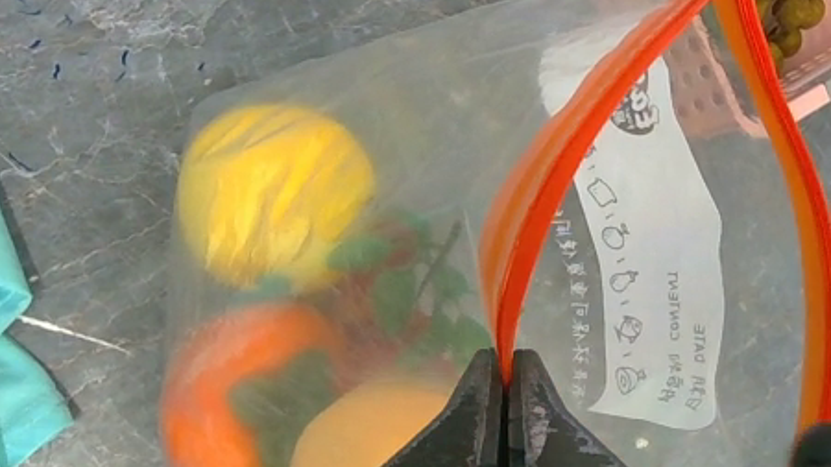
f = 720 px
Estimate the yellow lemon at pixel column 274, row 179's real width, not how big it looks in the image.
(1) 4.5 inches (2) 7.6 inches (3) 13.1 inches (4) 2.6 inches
4

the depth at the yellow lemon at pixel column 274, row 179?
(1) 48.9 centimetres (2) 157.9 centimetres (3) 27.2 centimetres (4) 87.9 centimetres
3

